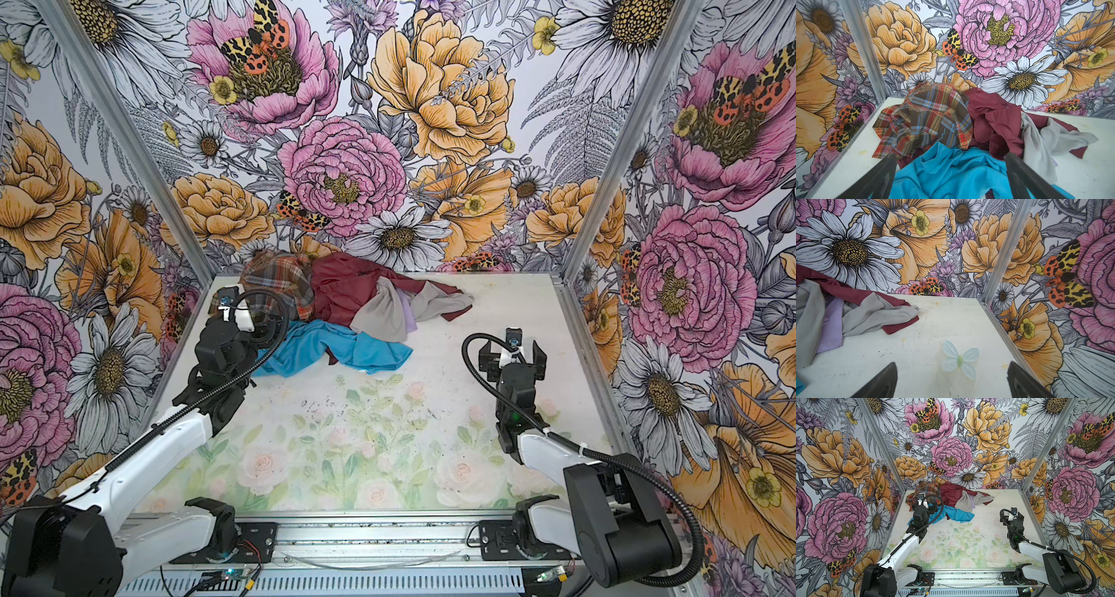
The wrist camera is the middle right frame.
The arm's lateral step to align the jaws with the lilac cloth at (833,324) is 28.8 centimeters left.
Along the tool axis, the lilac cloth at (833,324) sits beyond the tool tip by 16.4 centimeters.
